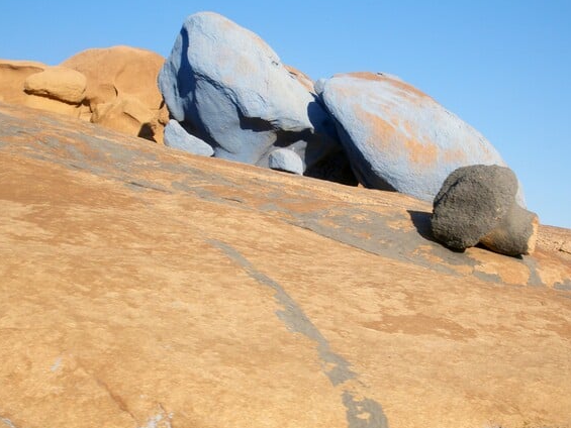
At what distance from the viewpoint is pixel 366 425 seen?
2.10m

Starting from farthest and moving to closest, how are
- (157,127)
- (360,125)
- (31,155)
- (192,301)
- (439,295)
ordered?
(157,127), (360,125), (31,155), (439,295), (192,301)

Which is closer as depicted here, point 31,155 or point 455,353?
point 455,353

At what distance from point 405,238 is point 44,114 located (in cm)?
302

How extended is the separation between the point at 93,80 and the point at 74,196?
12.9 meters

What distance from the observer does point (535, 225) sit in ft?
15.5

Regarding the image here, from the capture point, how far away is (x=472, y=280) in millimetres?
3899

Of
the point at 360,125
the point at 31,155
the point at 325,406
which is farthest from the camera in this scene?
the point at 360,125

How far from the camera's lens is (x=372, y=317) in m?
2.93

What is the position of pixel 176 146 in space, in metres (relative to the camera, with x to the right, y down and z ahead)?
(-1.58, -0.97, 10.35)

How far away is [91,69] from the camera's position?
53.4 feet

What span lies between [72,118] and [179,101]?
15.9 feet

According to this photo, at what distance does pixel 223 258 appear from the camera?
323 centimetres

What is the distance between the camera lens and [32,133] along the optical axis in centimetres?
488

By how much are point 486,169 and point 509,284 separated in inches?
28.8

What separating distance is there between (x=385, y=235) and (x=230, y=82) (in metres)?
5.93

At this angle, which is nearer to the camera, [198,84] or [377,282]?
[377,282]

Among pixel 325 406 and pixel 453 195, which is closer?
pixel 325 406

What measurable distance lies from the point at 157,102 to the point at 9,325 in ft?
48.7

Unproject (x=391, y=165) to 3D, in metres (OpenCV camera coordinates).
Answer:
(1.43, -0.66, 9.69)

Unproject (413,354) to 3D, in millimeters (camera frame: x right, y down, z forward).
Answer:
(467, 513, 2606)

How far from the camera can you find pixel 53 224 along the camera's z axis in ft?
10.3

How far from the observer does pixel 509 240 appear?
4.65 meters
